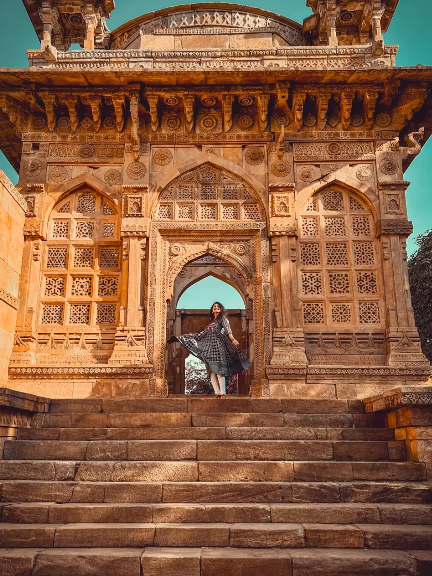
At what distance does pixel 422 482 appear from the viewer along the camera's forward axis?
17.0ft

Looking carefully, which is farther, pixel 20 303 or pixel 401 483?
pixel 20 303

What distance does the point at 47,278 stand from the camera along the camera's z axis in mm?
10465

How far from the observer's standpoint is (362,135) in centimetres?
1107

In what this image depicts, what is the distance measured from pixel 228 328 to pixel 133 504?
15.6 ft

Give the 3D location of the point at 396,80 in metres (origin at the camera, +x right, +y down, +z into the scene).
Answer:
(3.58, -4.11, 10.37)

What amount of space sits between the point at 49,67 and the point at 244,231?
17.4 feet

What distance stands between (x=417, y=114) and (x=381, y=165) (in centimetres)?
156

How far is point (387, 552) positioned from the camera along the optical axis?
163 inches

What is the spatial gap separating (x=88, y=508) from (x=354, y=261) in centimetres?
757

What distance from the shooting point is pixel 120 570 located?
155 inches

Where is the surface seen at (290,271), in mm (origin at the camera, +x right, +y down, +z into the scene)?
(1469, -333, 10315)

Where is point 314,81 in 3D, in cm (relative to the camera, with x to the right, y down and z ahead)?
(198, -416, 1050)

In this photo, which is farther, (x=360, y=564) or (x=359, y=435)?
(x=359, y=435)

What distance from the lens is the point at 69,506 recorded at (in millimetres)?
4647

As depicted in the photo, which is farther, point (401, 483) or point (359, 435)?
point (359, 435)

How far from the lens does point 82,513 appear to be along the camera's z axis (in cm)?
459

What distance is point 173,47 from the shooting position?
12142 millimetres

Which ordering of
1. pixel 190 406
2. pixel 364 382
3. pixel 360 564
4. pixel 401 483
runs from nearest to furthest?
pixel 360 564, pixel 401 483, pixel 190 406, pixel 364 382

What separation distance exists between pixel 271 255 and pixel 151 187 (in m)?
2.88

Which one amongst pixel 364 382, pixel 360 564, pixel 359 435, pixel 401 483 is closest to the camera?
pixel 360 564

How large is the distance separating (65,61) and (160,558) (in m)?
10.2

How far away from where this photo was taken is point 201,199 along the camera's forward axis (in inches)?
431
